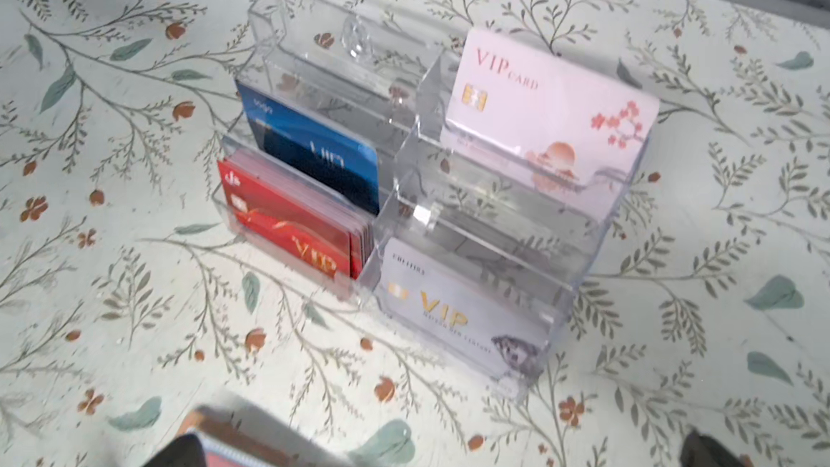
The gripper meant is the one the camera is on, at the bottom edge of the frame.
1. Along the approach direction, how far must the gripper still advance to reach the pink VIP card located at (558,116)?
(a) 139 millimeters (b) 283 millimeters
a
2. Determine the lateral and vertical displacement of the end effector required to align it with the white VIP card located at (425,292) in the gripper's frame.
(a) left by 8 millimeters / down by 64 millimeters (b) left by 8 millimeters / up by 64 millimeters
a
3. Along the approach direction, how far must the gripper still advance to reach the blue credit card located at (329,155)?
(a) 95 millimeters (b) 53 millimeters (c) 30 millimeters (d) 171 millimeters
d
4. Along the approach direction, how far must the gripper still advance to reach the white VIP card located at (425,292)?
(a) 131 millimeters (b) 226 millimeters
a
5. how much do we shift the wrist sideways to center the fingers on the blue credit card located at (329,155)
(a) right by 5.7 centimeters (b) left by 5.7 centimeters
b
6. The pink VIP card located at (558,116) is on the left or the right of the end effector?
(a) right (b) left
a
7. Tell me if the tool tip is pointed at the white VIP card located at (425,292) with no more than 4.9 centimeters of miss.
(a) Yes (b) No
b
